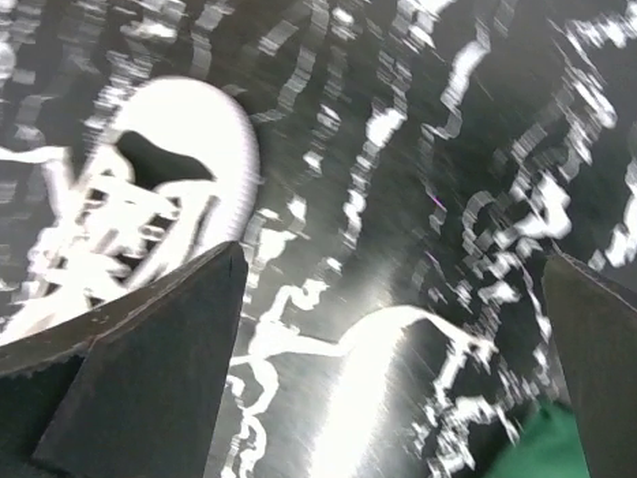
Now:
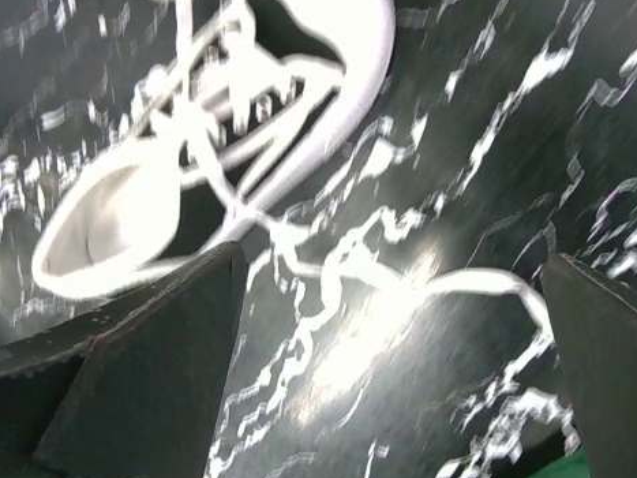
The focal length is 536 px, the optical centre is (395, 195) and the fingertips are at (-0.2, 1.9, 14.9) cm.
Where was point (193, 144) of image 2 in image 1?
[95, 287]
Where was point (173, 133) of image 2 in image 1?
[75, 280]
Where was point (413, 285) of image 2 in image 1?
[335, 341]
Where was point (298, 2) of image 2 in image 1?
[156, 135]
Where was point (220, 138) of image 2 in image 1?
[121, 268]
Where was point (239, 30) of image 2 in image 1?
[112, 175]
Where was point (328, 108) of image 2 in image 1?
[212, 214]
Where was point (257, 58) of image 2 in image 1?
[135, 191]
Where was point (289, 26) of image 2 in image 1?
[157, 157]
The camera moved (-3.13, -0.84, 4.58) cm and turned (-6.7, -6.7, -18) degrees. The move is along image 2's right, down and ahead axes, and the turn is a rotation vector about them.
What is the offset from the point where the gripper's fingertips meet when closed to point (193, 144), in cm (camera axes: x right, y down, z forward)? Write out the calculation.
Same point in image 1: (95, 287)
Lens distortion: small, but the parallax is too slight for a reliable depth
Depth ~ 26.0 cm
Right of the camera = (x - centre x) * depth / focal length = (193 - 395) * 26.0 / 536 = -9.8 cm
Down from the camera = (y - centre y) * depth / focal length = (144 - 195) * 26.0 / 536 = -2.5 cm
Offset = (right, down, depth) - fingertips = (-9.8, -2.5, 26.0) - (-0.2, 1.9, 14.9) = (-9.6, -4.4, 11.1) cm
Would the fingertips close on that exact spot? no
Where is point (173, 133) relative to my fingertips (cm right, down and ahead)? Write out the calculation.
Same point in image 1: (75, 280)
Lens distortion: small, but the parallax is too slight for a reliable depth
Depth ~ 25.9 cm
Right of the camera = (x - centre x) * depth / focal length = (173 - 395) * 25.9 / 536 = -10.7 cm
Down from the camera = (y - centre y) * depth / focal length = (133 - 195) * 25.9 / 536 = -3.0 cm
Offset = (right, down, depth) - fingertips = (-10.7, -3.0, 25.9) - (-0.2, 1.9, 14.9) = (-10.5, -4.9, 11.0) cm
Would the fingertips close on that exact spot? no
